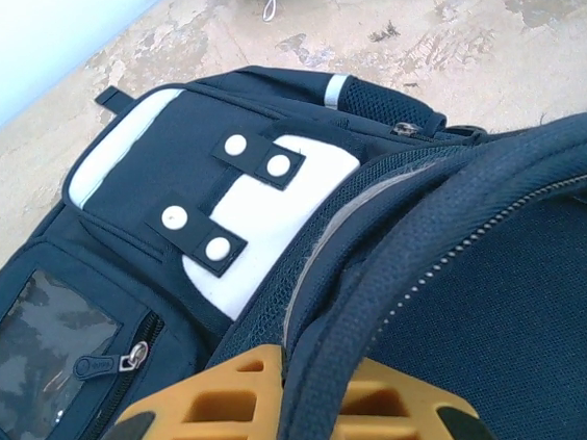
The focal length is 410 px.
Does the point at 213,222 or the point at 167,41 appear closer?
the point at 213,222

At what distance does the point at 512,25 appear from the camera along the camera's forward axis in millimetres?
386

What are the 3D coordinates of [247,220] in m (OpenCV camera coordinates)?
(-0.027, 0.000, 0.232)

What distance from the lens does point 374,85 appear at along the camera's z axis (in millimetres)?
286

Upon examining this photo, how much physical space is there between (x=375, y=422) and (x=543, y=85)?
0.384 m

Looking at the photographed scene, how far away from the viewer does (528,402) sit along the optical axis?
157 mm

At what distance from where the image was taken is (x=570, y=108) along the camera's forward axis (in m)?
0.335

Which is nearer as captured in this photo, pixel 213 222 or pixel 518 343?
pixel 518 343

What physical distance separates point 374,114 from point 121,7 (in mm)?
417

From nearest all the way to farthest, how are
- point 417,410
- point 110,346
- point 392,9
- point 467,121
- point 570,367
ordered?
point 417,410 < point 570,367 < point 110,346 < point 467,121 < point 392,9

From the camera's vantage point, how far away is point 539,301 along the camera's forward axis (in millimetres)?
170

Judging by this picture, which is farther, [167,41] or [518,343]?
[167,41]

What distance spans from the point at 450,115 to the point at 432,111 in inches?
3.46

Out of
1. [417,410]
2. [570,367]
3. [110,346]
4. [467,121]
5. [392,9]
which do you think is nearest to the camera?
[417,410]

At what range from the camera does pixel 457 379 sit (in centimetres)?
16.4

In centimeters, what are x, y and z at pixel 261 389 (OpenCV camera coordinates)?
(-0.6, 2.9, 7.1)

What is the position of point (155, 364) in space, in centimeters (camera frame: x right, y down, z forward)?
(-7.7, 8.0, 22.5)

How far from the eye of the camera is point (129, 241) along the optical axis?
249 millimetres

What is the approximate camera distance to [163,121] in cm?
28.8

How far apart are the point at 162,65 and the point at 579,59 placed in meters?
0.403

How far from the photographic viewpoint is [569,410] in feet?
0.505

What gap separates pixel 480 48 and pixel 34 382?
1.447 feet

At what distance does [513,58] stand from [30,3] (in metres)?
0.505
